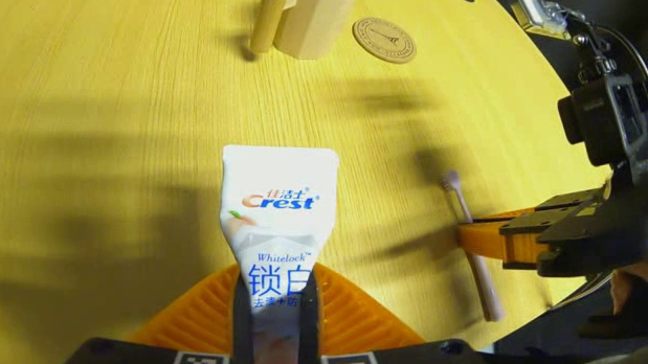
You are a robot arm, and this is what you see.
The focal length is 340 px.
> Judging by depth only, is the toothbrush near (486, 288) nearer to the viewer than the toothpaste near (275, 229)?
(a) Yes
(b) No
b
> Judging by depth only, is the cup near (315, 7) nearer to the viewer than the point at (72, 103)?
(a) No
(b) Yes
a
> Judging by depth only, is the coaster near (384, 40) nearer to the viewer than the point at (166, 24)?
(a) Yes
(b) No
b
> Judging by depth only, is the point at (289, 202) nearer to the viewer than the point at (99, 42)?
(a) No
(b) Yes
b
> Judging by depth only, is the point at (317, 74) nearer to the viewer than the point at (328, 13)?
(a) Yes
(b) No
b
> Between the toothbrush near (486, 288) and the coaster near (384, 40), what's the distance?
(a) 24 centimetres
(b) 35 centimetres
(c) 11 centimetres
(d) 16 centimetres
b
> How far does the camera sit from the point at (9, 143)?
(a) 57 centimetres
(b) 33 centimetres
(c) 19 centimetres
c
